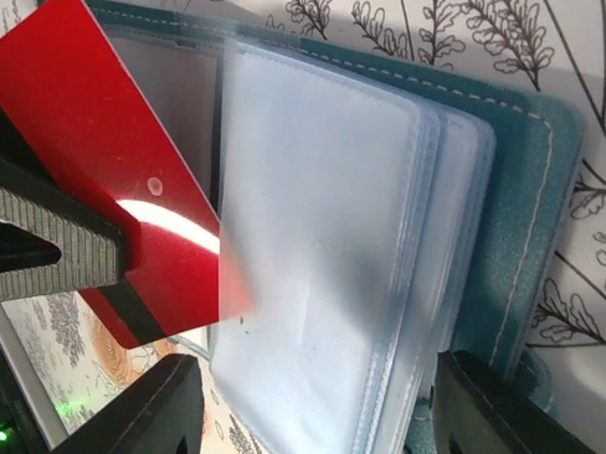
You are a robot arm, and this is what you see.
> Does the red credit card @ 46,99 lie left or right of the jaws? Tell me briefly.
Left.
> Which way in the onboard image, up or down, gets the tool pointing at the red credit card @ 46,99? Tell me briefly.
Looks like up.
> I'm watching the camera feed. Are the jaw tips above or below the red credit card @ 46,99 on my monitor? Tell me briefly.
In the photo, the jaw tips are below the red credit card @ 46,99.
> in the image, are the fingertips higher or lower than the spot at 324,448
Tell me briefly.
The fingertips are higher in the image.
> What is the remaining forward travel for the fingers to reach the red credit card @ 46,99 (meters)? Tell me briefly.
About 0.049 metres along the axis.
